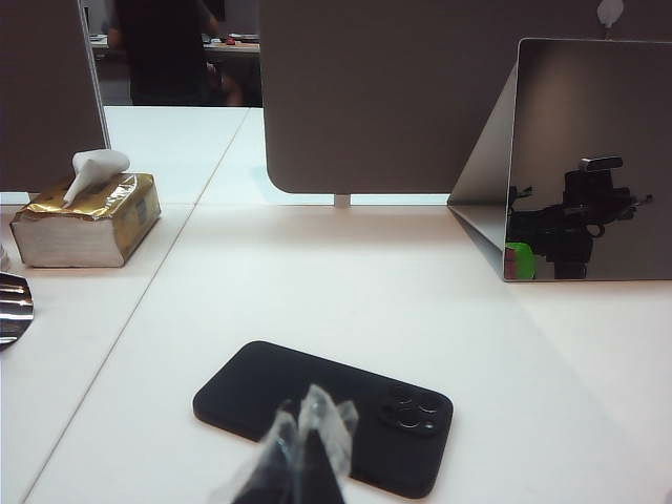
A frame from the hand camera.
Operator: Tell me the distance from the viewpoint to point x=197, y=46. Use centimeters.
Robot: 233.3 centimeters
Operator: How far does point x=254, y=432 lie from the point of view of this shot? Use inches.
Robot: 11.6 inches
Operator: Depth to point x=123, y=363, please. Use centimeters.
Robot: 36.2 centimeters
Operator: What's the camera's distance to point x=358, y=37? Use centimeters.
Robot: 55.6 centimeters
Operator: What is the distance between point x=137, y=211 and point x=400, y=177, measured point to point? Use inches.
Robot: 12.8 inches
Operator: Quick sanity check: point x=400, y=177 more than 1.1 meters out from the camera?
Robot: No
